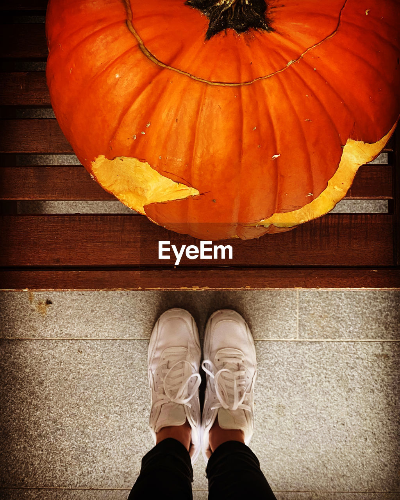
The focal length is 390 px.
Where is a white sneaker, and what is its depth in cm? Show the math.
Pixel: (174, 375)
Edges: (171, 309), (192, 462)
Size in pixels = √((192 − 171)² + (462 − 309)²) = 154 px
Actual size ≈ 25.5 cm
Depth = focal length × actual size ÷ size in pixels = 390 × 25.5 ÷ 154 = 64.6 cm
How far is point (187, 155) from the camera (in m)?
0.365
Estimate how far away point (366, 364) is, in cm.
66.5
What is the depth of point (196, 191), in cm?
38.1
